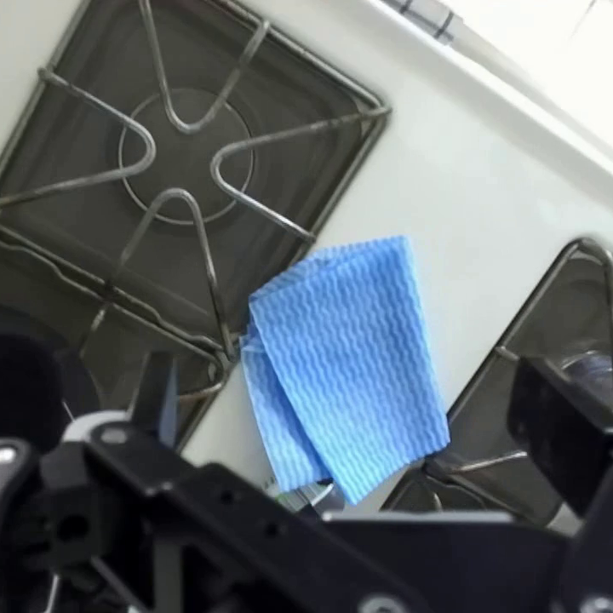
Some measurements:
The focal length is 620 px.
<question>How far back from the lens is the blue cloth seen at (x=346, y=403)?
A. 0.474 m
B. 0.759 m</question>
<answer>A. 0.474 m</answer>
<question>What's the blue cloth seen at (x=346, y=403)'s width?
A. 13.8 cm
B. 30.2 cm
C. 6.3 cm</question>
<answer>A. 13.8 cm</answer>
